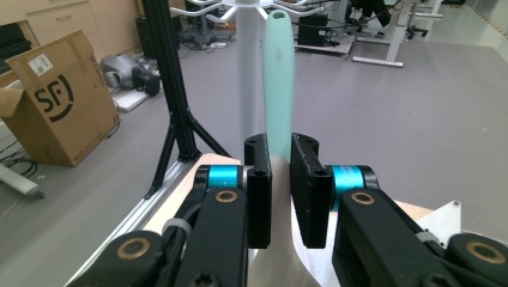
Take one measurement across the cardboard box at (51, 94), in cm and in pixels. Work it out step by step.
True size ≈ 63.9 cm
Opposite edges: (33, 50), (78, 162)
Size in pixels = sqrt((78 - 33)^2 + (162 - 50)^2) = 121 px
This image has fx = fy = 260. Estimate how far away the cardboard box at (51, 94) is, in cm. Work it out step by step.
Distance = focal length * true size / size in pixels = 260 * 63.9 / 121 = 137.3 cm
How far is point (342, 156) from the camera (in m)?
1.529
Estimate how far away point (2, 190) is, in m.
1.392
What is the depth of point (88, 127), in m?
1.592
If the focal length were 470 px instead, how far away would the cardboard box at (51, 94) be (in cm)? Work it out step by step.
Distance = focal length * true size / size in pixels = 470 * 63.9 / 121 = 248.2 cm
